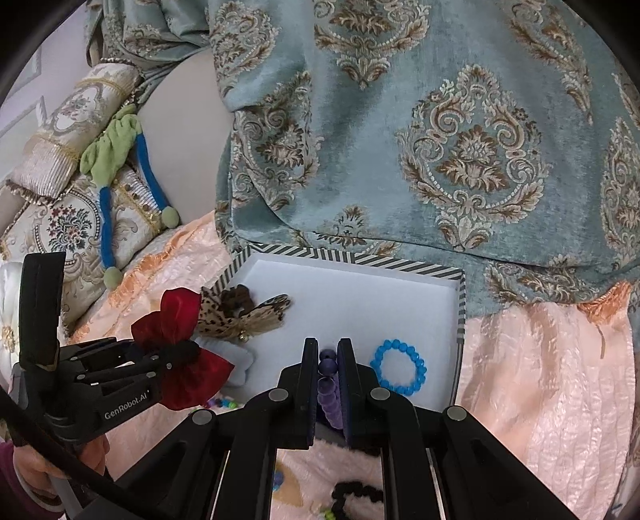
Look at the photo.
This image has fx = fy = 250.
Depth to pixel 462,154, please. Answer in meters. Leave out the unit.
0.250
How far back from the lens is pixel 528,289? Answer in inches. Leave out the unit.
9.0
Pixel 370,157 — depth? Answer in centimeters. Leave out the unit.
31.2
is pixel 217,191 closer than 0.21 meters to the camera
No.
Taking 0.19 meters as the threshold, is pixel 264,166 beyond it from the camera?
Yes.
